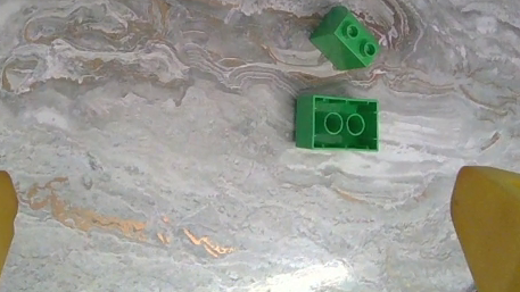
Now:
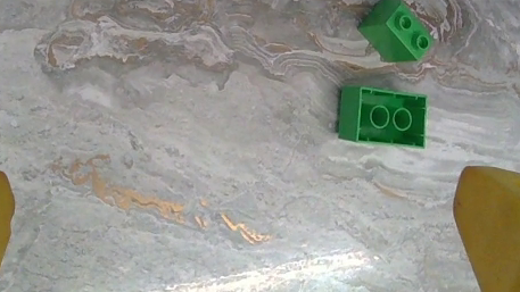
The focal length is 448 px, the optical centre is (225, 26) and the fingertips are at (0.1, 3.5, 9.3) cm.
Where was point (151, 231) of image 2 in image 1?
[114, 251]
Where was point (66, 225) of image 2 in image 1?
[25, 251]
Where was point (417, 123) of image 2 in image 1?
[369, 127]
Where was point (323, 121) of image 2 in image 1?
[280, 130]
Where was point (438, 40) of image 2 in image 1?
[387, 47]
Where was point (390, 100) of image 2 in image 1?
[343, 107]
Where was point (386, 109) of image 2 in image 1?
[339, 115]
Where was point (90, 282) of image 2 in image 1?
out of view
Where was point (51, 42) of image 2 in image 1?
[5, 67]
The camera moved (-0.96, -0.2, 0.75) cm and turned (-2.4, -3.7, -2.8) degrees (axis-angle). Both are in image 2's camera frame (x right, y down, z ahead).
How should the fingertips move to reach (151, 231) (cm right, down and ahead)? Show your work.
Match in image 1: (114, 251)
Lens distortion: small
Corrected for the turn = (114, 251) rotated by (2.4, 3.7, 2.8) degrees = (136, 220)
Shift in x = 136 − 151 = -15 px
Pixels from centre = 136 − 225 = -89 px
Depth = (focal length × move right − pixels from centre × move ahead) / shift = (448 × (-0.96) − (-89) × 0.75) / (-15) = (-430.08 − (-66.75)) / (-15) = -363.33 / (-15) = 24.2 cm
Right of the camera = (x − centre x) × depth / focal length = (151 − 225) × 24.2 / 448 = -4.0 cm
Down from the camera = (y − centre y) × depth / focal length = (231 − 26) × 24.2 / 448 = 11.1 cm
From the fingertips = (right, down, depth) − fingertips = (-4.0, 11.1, 24.2) − (0.1, 3.5, 9.3) = (-4.1, 7.6, 14.9) cm
Is that point where the fingertips would close? no
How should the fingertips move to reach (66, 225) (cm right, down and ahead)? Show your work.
Match in image 1: (25, 251)
Lens distortion: small
Corrected for the turn = (25, 251) rotated by (2.4, 3.7, 2.8) degrees = (52, 214)
Shift in x = 52 − 66 = -14 px
Pixels from centre = 52 − 225 = -173 px
Depth = (focal length × move right − pixels from centre × move ahead) / shift = (448 × (-0.96) − (-173) × 0.75) / (-14) = (-430.08 − (-129.75)) / (-14) = -300.33 / (-14) = 21.5 cm
Right of the camera = (x − centre x) × depth / focal length = (66 − 225) × 21.5 / 448 = -7.6 cm
Down from the camera = (y − centre y) × depth / focal length = (225 − 26) × 21.5 / 448 = 9.6 cm
From the fingertips = (right, down, depth) − fingertips = (-7.6, 9.6, 21.5) − (0.1, 3.5, 9.3) = (-7.7, 6.1, 12.2) cm
Is that point where the fingertips would close? no
